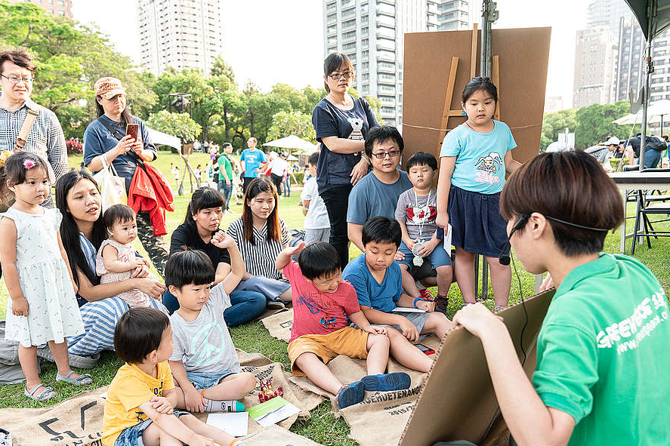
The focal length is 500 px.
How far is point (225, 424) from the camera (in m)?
2.504
